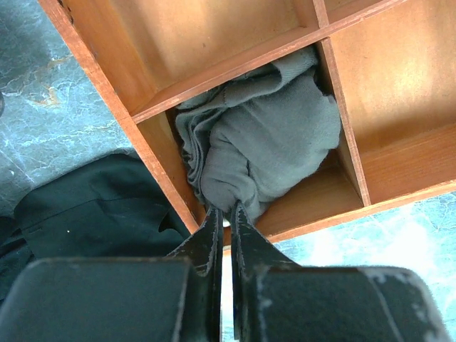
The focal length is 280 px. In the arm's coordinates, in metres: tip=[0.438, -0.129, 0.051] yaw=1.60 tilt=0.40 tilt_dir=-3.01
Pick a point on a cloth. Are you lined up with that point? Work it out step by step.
Cloth: pixel (249, 153)
Where the gripper would land: (231, 174)
Gap right in the picture: about 0.011 m
Gap up in the picture: about 0.033 m
Picture right, in the arm's axes = (cos(yaw), sin(yaw)) = (cos(1.60), sin(1.60)) = (-0.029, 1.000)
Picture up, in the arm's axes = (-sin(yaw), cos(yaw)) = (-1.000, -0.029)
Move = gap right * picture right + gap up * picture up = 0.011 * (-0.029, 1.000) + 0.033 * (-1.000, -0.029) = (-0.033, 0.010) m
New position = tip + move = (0.438, -0.129) + (-0.033, 0.010) = (0.405, -0.119) m
Distance to move = sqrt((-0.033)^2 + 0.010^2) = 0.034 m
Lined up (within 0.02 m)? 0.034 >= 0.02, so no
